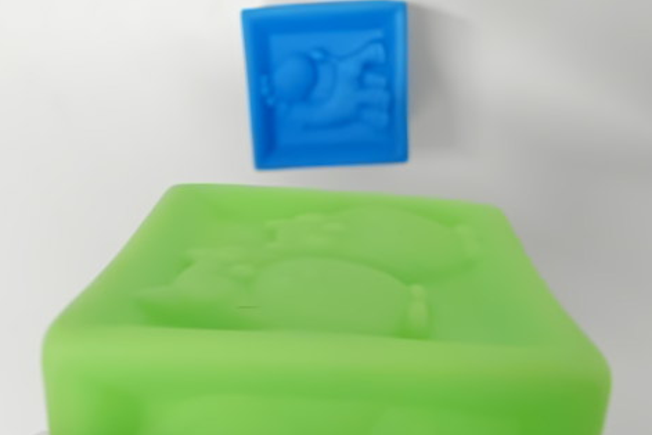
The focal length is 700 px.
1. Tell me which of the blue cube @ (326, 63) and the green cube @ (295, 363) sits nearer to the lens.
green cube
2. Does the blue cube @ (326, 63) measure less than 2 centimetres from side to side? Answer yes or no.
no
